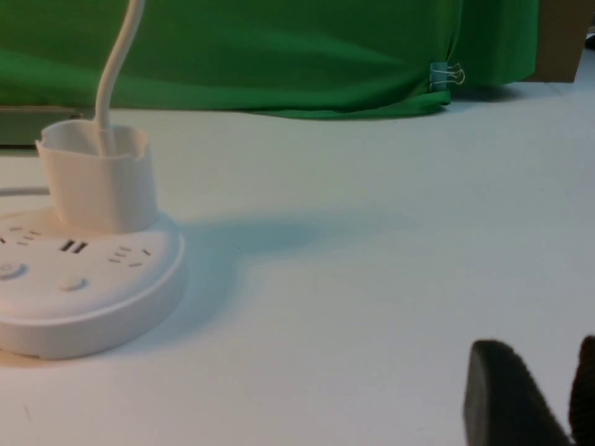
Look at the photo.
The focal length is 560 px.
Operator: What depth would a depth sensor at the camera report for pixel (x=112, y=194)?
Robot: 36.2 cm
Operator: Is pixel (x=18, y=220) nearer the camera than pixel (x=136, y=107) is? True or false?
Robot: true
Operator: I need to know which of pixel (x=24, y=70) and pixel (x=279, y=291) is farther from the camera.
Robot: pixel (x=24, y=70)
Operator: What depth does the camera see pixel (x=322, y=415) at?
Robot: 29.1 cm
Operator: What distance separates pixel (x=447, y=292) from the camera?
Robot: 37.6 cm
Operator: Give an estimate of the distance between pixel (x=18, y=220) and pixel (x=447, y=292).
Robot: 29.0 cm
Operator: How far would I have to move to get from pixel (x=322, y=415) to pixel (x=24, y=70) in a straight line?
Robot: 49.3 cm
